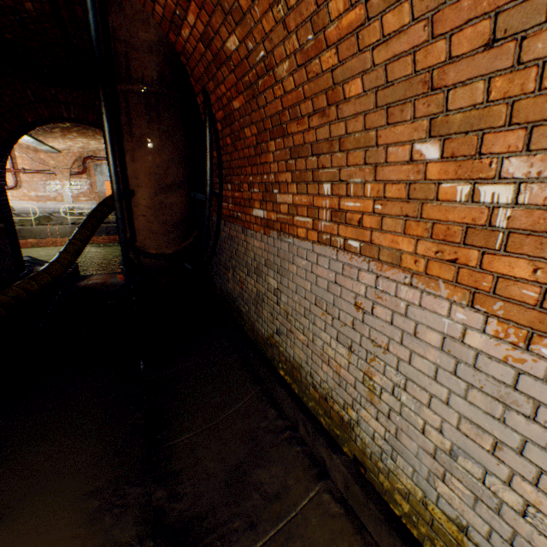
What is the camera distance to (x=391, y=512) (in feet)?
6.06

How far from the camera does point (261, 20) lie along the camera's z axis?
1.86 meters

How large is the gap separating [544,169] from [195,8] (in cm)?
278

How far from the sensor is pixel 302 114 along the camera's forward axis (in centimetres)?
200

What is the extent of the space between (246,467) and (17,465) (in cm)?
239

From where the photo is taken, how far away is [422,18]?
3.68 feet

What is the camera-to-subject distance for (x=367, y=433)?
200 cm

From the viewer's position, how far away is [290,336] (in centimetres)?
288

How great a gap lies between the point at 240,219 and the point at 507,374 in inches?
123

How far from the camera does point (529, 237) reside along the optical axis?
1.03 meters

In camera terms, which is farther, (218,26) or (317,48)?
(218,26)

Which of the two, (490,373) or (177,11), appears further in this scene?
(177,11)

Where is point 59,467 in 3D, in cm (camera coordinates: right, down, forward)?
(-219, 199, 280)

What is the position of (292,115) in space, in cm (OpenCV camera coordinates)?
(15, -122, 211)

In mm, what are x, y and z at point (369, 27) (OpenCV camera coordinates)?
(464, -1185, 1319)

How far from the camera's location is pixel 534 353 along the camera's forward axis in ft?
3.51

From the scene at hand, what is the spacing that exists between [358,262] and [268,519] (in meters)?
2.16

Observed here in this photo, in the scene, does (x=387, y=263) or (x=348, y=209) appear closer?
(x=387, y=263)

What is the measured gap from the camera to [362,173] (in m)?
1.67

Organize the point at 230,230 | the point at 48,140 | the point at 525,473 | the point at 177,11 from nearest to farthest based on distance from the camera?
the point at 525,473, the point at 177,11, the point at 230,230, the point at 48,140

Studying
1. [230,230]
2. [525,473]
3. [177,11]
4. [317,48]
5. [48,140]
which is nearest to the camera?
[525,473]

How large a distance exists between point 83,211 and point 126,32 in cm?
1787

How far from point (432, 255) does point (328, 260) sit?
85 centimetres
